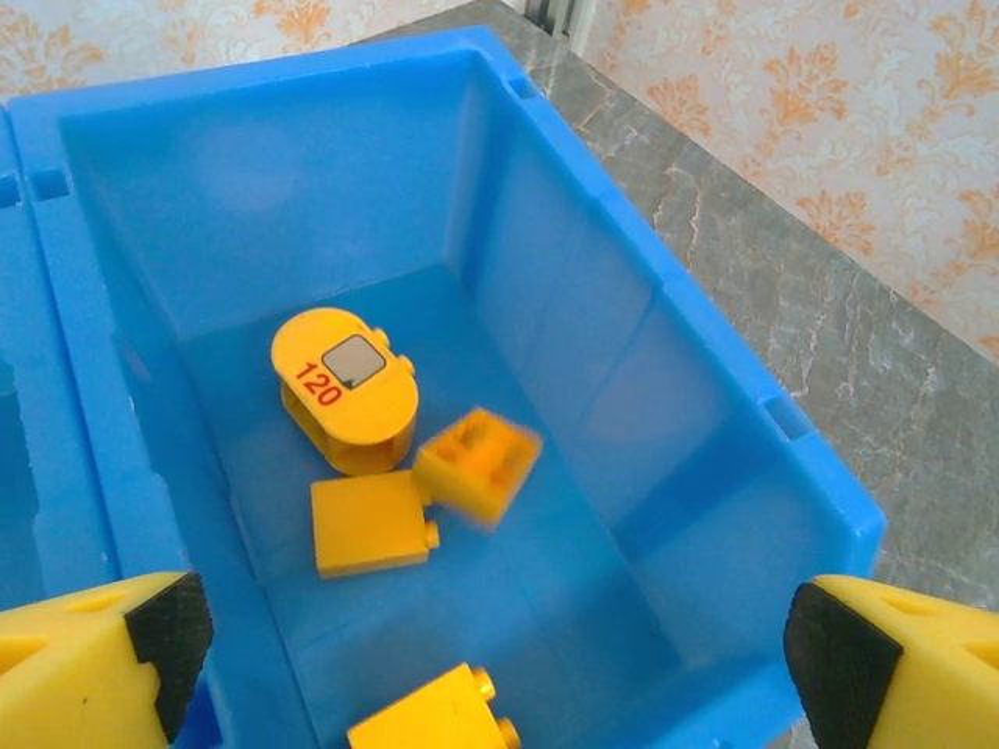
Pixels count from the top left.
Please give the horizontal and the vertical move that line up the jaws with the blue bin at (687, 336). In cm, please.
Needs 5.0 cm to the right and 1.0 cm up to point at the blue bin at (687, 336).
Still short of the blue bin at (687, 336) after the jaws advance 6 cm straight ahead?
Yes
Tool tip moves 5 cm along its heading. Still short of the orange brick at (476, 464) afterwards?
Yes
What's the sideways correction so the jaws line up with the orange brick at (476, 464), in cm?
0.8 cm to the left, approximately.
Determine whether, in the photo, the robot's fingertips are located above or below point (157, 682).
The robot's fingertips appear above point (157, 682) in the photo.
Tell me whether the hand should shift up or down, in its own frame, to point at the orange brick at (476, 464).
To aim directly at the orange brick at (476, 464), the end effector must shift, in its own frame, down.
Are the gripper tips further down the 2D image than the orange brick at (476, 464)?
Yes.
